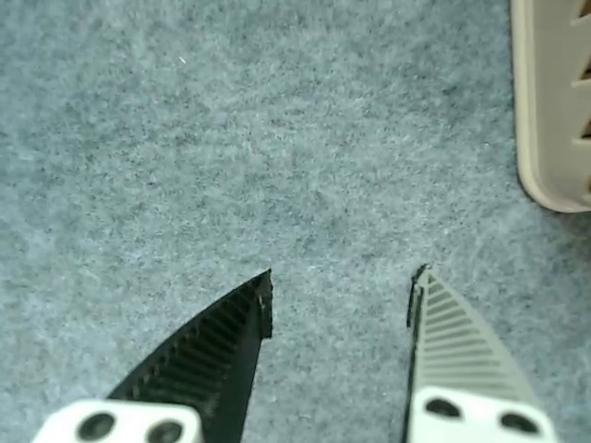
(1) Of pixel (462, 336) and pixel (527, 218), which lies nearer to the camera?
Solution: Pixel (462, 336).
(2) Depth-wise, pixel (516, 258) or pixel (209, 327): which comes first?
Solution: Pixel (209, 327).
(3) Estimate how far pixel (462, 336) lies from pixel (186, 125) in the physical scene. In m, please.
Solution: 0.109 m.
(4) What distance is there between pixel (200, 168) and pixel (516, 258)? In m, please.
Solution: 0.117 m.
(5) what depth is pixel (46, 351) at
In m, please.
Solution: 0.166 m.
(6) depth from camera for pixel (200, 168)
In m, please.
Solution: 0.148 m.
(7) Looking at this photo, what's the depth of pixel (186, 125)? In m, please.
Solution: 0.146 m.
